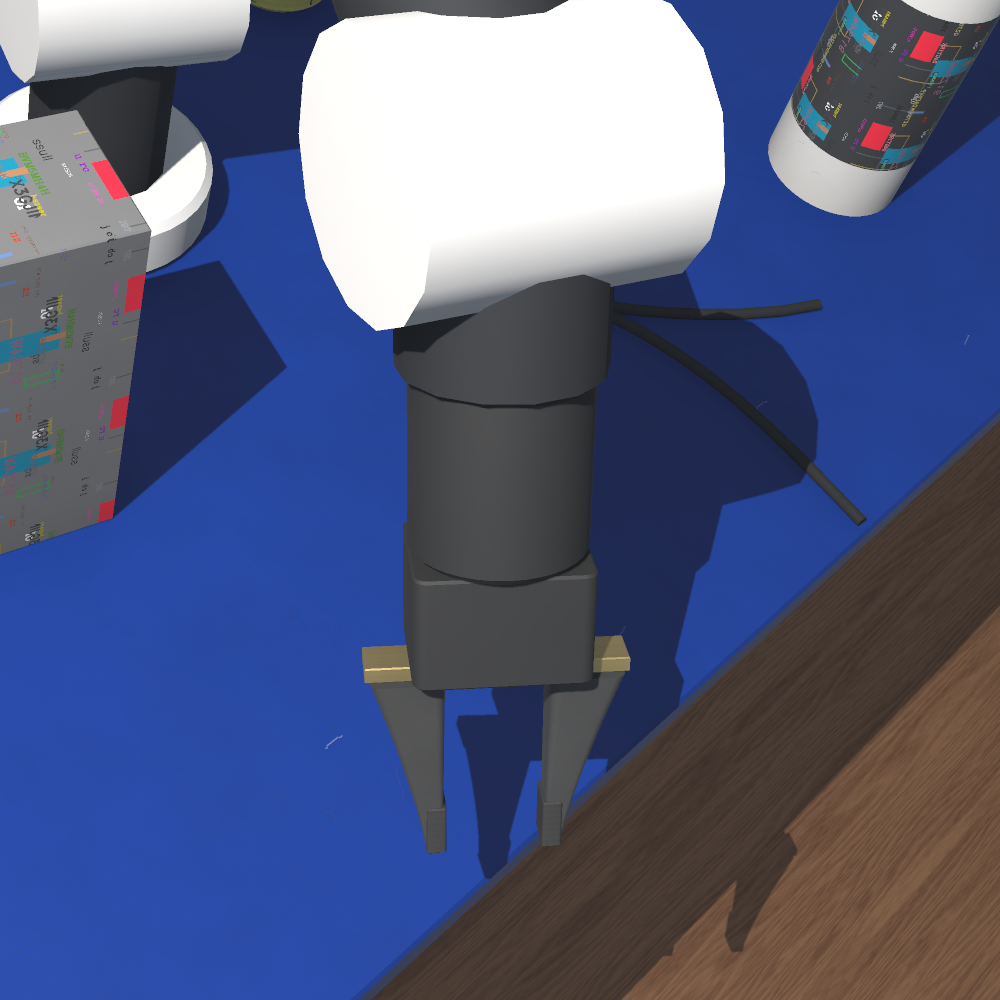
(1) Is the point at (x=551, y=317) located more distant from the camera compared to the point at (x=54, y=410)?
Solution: nope
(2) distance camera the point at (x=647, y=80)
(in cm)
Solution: 52.9
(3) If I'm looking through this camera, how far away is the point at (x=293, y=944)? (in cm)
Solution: 74.2
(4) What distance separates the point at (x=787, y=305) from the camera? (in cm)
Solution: 104.2
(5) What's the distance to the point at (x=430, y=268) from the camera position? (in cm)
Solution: 50.8
